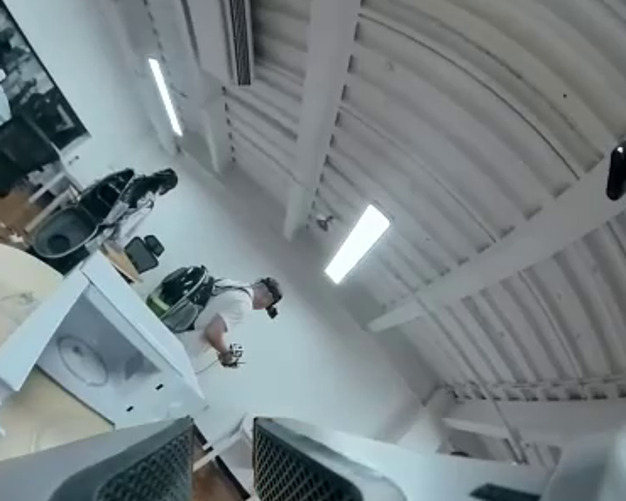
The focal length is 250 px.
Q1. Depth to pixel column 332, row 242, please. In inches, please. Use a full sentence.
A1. Relative to the camera, pixel column 332, row 242 sits at a depth of 140.9 inches.

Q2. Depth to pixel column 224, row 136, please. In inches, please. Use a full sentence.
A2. Relative to the camera, pixel column 224, row 136 sits at a depth of 142.7 inches.

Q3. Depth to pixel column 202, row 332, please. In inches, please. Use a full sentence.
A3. Relative to the camera, pixel column 202, row 332 sits at a depth of 51.0 inches.

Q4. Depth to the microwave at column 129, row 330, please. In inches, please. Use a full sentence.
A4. Relative to the camera, the microwave at column 129, row 330 sits at a depth of 17.1 inches.

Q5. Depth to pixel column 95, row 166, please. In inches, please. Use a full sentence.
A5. Relative to the camera, pixel column 95, row 166 sits at a depth of 125.8 inches.

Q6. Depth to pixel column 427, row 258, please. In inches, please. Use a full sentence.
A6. Relative to the camera, pixel column 427, row 258 sits at a depth of 99.1 inches.

